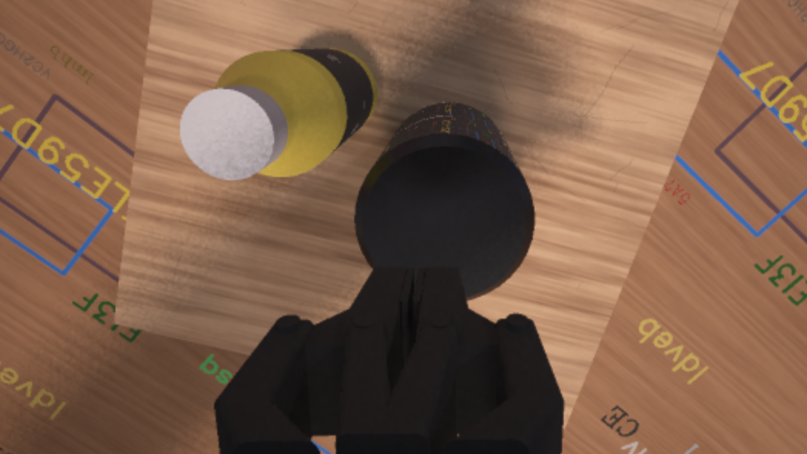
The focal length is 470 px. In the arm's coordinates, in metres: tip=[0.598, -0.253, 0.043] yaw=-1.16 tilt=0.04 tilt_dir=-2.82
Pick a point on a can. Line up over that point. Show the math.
Can: at (447, 200)
Spot straight below the gripper: (429, 216)
Error right in the image ~ 0.006 m
Error up in the image ~ 0.007 m
Image right, in the arm's axes = (cos(yaw), sin(yaw)) = (cos(-1.16), sin(-1.16)) = (0.399, -0.917)
Image up, in the arm's axes = (-sin(yaw), cos(yaw)) = (0.917, 0.399)
Move = error right * image right + error up * image up = 0.006 * (0.399, -0.917) + 0.007 * (0.917, 0.399) = (0.009, -0.003) m
Target = tip + move = (0.598, -0.253) + (0.009, -0.003) = (0.607, -0.256) m
Length of the move = sqrt(0.009**2 + (-0.003)**2) = 0.009 m
Already lined up (within 0.02 m)? 0.009 < 0.02, so yes
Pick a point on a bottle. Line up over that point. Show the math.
Bottle: at (277, 113)
Spot straight below the gripper: (429, 216)
Error right in the image ~ -0.049 m
Error up in the image ~ 0.044 m
Image right, in the arm's axes = (cos(yaw), sin(yaw)) = (cos(-1.16), sin(-1.16)) = (0.399, -0.917)
Image up, in the arm's axes = (-sin(yaw), cos(yaw)) = (0.917, 0.399)
Move = error right * image right + error up * image up = -0.049 * (0.399, -0.917) + 0.044 * (0.917, 0.399) = (0.021, 0.062) m
Target = tip + move = (0.598, -0.253) + (0.021, 0.062) = (0.619, -0.191) m
Length of the move = sqrt(0.021**2 + 0.062**2) = 0.065 m
Already lined up (within 0.02 m)? 0.065 >= 0.02, so no
